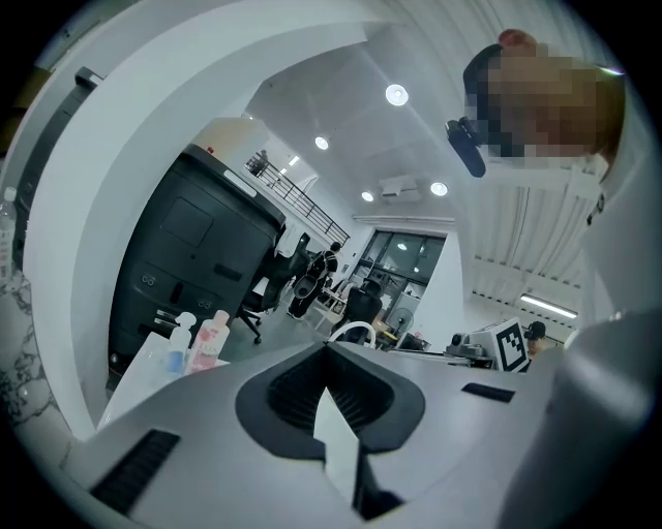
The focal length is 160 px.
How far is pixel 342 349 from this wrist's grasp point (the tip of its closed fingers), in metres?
0.018

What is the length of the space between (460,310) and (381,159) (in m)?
4.866

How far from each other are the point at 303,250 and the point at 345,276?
540.9 cm

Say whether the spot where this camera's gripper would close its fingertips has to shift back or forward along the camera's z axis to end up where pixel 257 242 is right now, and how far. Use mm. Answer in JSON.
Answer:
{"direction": "forward", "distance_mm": 491}

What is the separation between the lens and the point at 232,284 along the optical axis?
0.571 metres

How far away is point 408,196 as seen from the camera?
15.975ft

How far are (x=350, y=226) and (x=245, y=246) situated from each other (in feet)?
23.355

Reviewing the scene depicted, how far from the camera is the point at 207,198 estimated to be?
0.429 meters

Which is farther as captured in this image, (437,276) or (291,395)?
(437,276)

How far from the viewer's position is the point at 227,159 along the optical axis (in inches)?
42.04

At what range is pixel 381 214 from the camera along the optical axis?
621.9 centimetres

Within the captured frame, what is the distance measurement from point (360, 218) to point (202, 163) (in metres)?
7.046

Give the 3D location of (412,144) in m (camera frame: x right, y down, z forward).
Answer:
(2.201, -3.188, 3.187)

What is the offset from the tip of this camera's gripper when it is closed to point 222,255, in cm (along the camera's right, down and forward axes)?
(-39.9, -8.9, 40.5)

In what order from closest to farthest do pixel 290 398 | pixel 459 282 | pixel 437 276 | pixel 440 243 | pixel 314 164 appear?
pixel 290 398, pixel 459 282, pixel 437 276, pixel 440 243, pixel 314 164

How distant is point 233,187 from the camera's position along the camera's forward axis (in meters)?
0.435

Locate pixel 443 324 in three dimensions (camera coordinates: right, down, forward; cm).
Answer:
(297.6, 155.5, 335.8)

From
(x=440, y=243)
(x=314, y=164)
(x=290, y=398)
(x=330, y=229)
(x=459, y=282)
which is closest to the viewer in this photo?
(x=290, y=398)

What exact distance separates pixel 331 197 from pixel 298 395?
6995 mm

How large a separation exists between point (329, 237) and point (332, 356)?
22.226 ft

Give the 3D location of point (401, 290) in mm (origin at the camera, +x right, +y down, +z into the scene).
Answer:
(2508, 881, 4990)

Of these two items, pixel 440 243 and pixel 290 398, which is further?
pixel 440 243

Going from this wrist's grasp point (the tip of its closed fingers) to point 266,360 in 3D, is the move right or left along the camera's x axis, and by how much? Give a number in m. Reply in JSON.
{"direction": "left", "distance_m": 0.044}

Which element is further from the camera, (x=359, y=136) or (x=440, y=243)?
(x=440, y=243)

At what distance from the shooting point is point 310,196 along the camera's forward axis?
5.888m

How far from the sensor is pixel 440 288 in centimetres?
383.7

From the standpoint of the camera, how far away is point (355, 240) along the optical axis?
23.184ft
